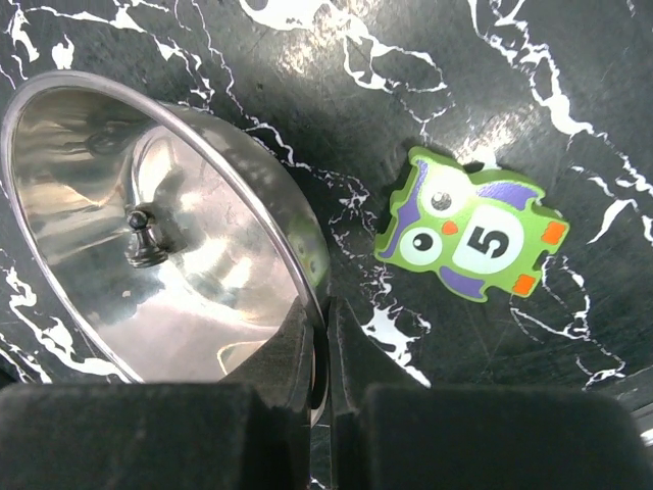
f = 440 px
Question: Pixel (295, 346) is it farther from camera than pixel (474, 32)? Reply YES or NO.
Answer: NO

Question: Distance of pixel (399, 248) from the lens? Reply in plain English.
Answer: Seen from the camera, pixel (399, 248) lies at a depth of 18.6 centimetres.

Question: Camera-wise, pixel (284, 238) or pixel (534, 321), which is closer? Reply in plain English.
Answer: Comparing pixel (284, 238) with pixel (534, 321), the nearer to the camera is pixel (284, 238).

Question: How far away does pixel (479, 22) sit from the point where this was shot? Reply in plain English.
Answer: From where the picture was taken, pixel (479, 22) is about 16.7 centimetres away.

